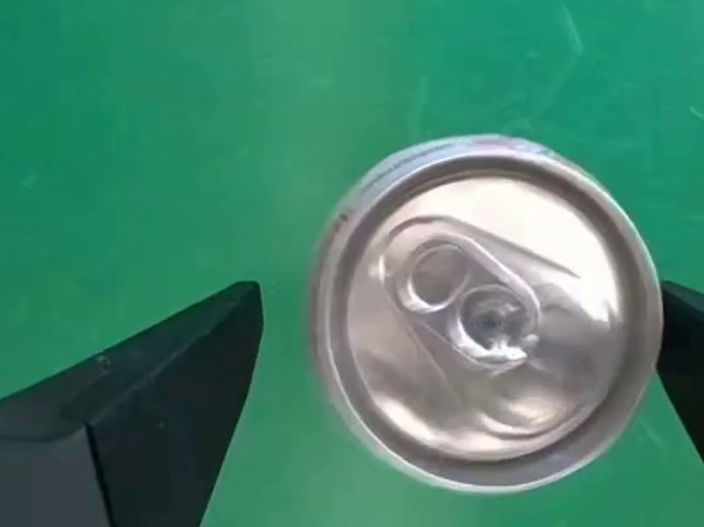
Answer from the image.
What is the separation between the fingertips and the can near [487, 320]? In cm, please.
1.2

